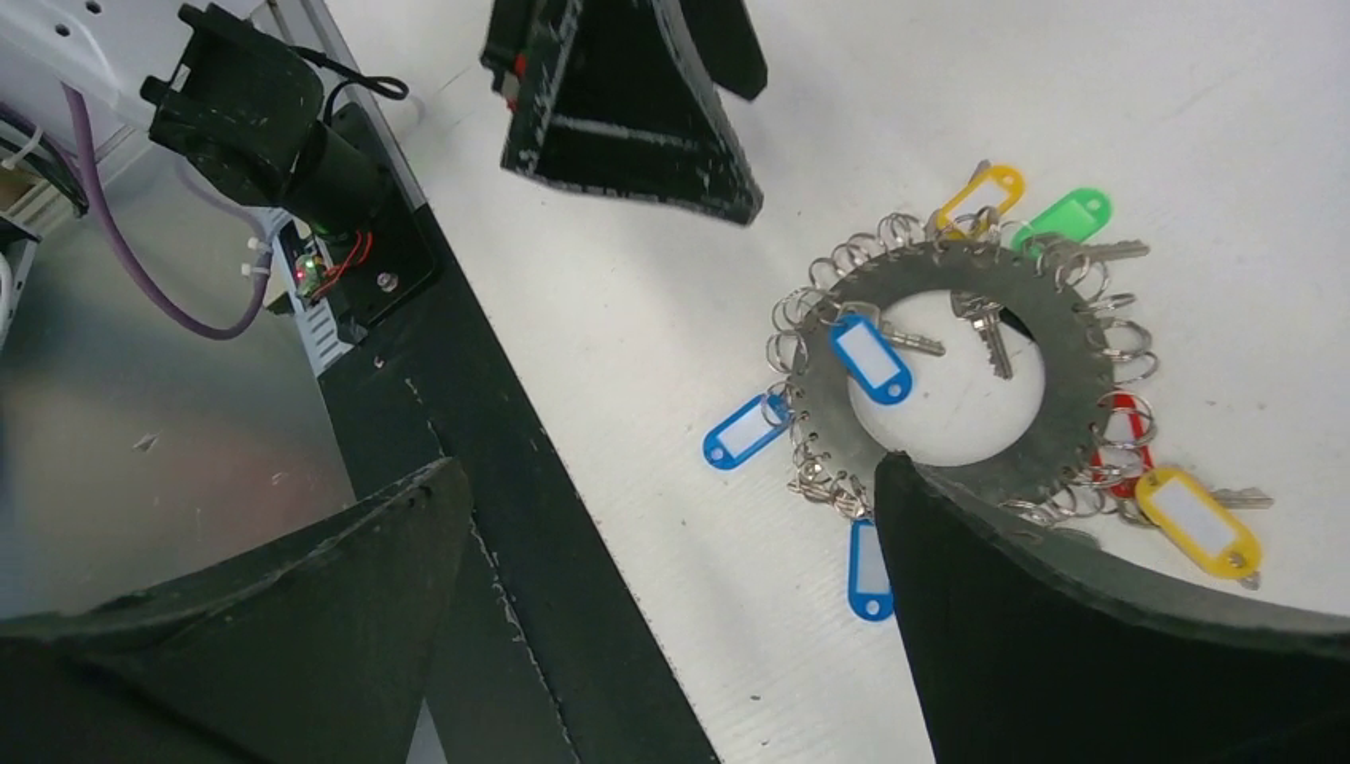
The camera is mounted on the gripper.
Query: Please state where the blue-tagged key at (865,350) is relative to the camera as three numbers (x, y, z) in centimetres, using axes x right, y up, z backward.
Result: 9.1, 1.8, -33.2
